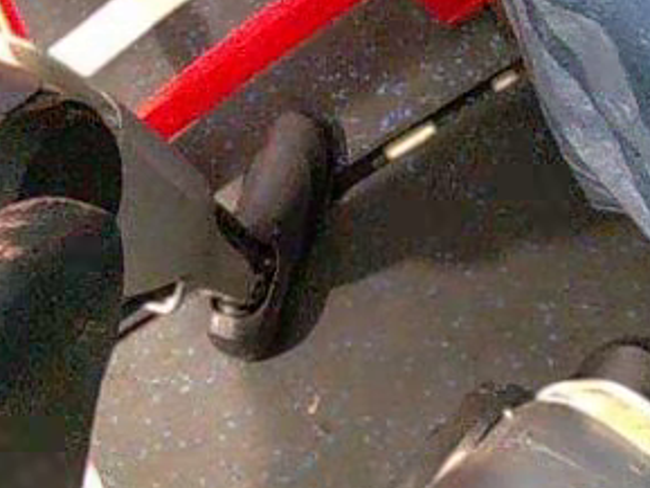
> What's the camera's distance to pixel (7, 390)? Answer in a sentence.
The distance between the lens and pixel (7, 390) is 6.9 centimetres.
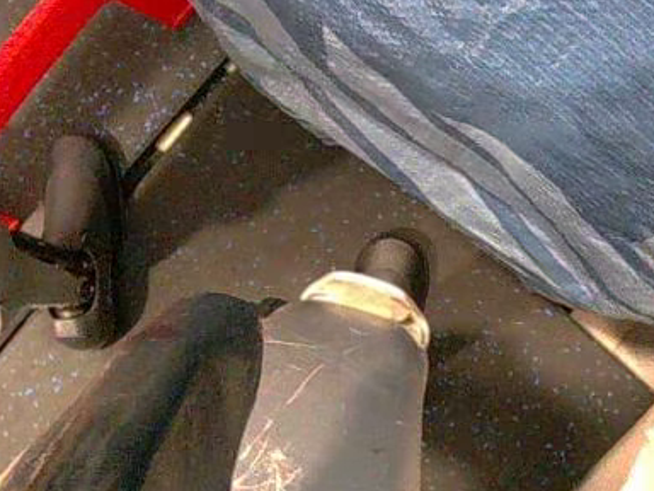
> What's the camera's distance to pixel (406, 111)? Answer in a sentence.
The distance between the lens and pixel (406, 111) is 25.8 centimetres.
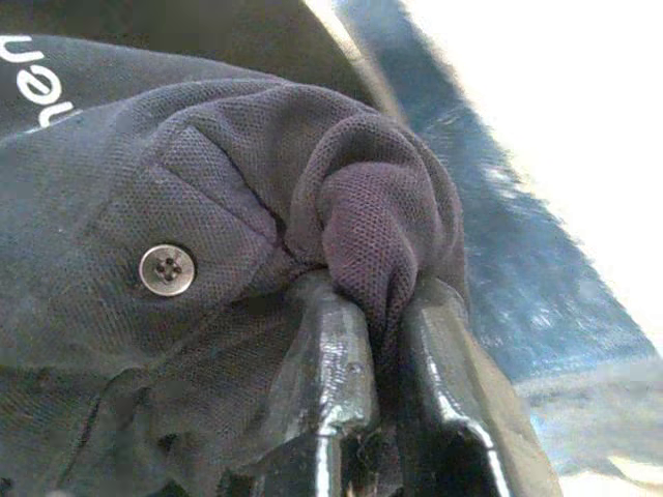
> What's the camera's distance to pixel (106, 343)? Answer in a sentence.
The distance between the lens and pixel (106, 343) is 8.5 centimetres.
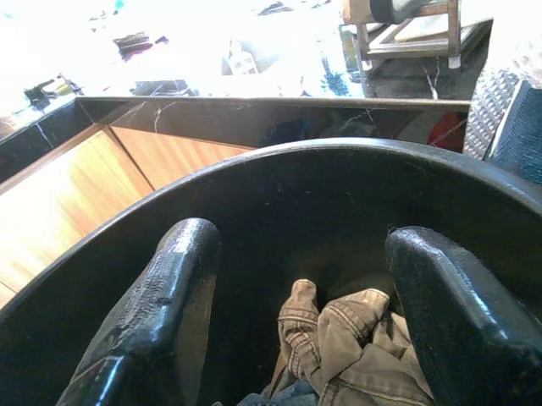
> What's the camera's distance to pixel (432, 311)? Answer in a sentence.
The distance between the lens and pixel (432, 311) is 7.5 centimetres.
